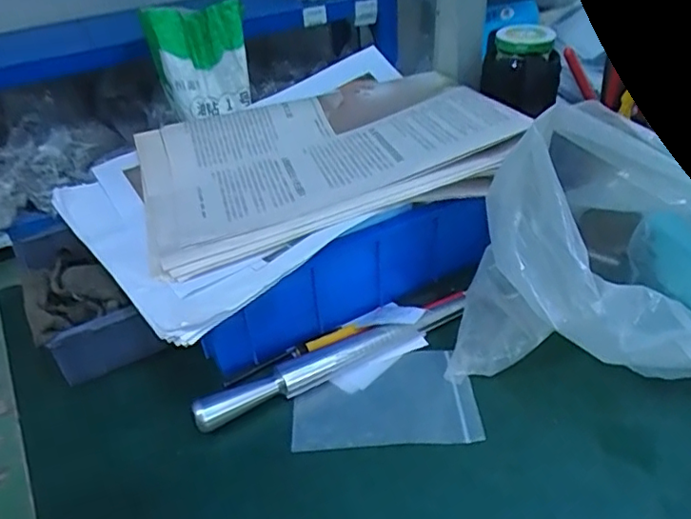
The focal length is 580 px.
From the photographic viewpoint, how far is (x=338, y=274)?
1.376 feet

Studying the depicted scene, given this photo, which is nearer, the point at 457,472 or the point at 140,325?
the point at 457,472

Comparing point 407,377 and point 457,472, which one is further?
point 407,377

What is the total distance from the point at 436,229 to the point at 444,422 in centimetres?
14.6

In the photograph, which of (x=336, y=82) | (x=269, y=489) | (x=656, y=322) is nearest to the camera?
(x=656, y=322)

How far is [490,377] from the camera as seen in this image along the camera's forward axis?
1.328 feet

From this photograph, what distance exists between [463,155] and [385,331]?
5.45 inches

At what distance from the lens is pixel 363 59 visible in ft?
1.829

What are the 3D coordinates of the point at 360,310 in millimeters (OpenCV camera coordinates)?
(12, 41, 461)

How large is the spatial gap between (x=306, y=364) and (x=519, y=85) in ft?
0.915

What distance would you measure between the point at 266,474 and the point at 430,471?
0.101 m

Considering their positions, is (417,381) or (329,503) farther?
(417,381)

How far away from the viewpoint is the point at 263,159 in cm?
46.6

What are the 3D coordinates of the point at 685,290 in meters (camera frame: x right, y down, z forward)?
(0.226, 0.021, 0.380)

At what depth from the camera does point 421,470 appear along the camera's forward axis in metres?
0.359

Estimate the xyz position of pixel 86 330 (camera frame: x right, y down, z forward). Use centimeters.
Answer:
(-18.0, 5.0, 40.6)

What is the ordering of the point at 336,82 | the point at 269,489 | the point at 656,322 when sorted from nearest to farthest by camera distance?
1. the point at 656,322
2. the point at 269,489
3. the point at 336,82

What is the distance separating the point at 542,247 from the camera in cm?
32.4

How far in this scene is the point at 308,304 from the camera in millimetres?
421

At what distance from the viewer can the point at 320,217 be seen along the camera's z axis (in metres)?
0.388

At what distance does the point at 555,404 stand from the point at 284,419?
0.183 metres

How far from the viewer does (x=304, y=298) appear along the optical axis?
413 mm

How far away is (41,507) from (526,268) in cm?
33.2
